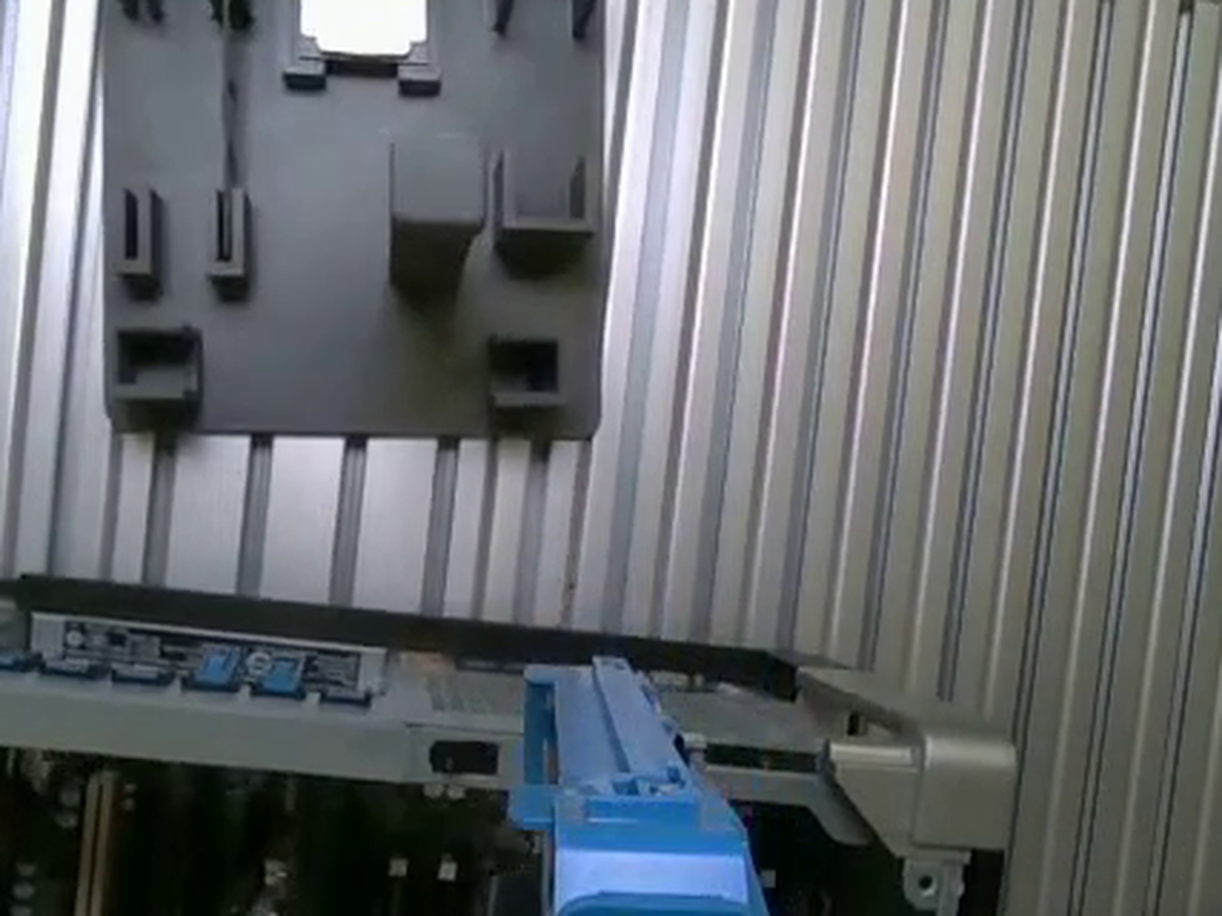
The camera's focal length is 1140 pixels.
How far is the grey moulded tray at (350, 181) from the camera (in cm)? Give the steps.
Physical size ≈ 20.3 cm
Edge pixels: (105, 162), (605, 169)
Size in pixels = √((605 - 105)² + (169 - 162)²) = 500 px
Depth = focal length × physical size / size in pixels = 1140 × 20.3 / 500 = 46.3 cm
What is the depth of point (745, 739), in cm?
36.2
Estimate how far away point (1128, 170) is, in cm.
52.5
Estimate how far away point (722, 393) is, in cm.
50.0
